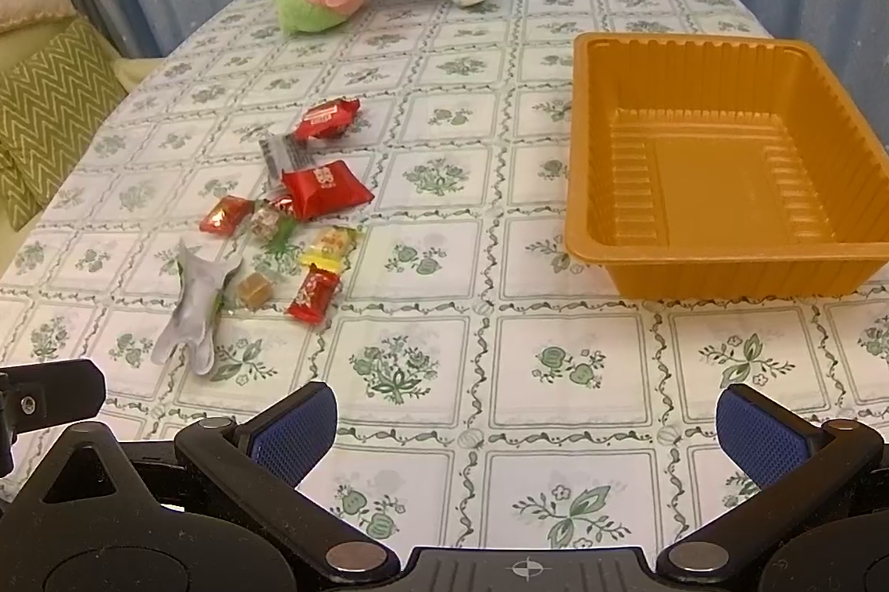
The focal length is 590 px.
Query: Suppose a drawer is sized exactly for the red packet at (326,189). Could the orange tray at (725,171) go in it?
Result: No
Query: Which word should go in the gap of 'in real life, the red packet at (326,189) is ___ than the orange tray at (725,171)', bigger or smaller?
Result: Smaller
